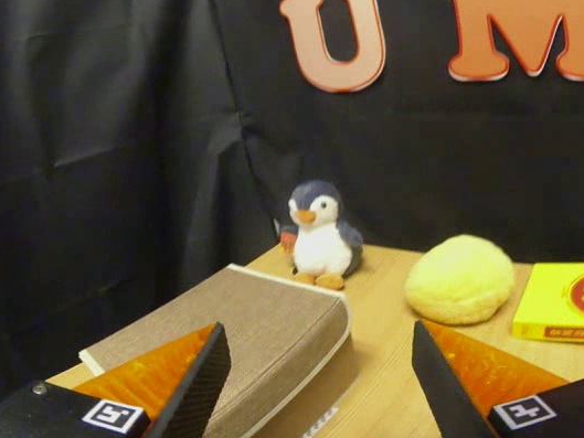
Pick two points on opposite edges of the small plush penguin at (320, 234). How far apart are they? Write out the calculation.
Actual size ≈ 12.4 cm
Endpoints: (294, 237), (357, 231)
Size in the image = √((357 - 294)² + (237 - 231)²) = 63 px
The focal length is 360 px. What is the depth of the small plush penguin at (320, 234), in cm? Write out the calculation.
Depth = focal length · actual size / size in the image = 360 · 12.4 / 63 = 70.9 cm
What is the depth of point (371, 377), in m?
0.433
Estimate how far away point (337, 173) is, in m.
0.967
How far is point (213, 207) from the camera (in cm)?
106.3
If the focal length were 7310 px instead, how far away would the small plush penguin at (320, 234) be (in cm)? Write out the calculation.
Depth = focal length · actual size / size in the image = 7310 · 12.4 / 63 = 1438.8 cm
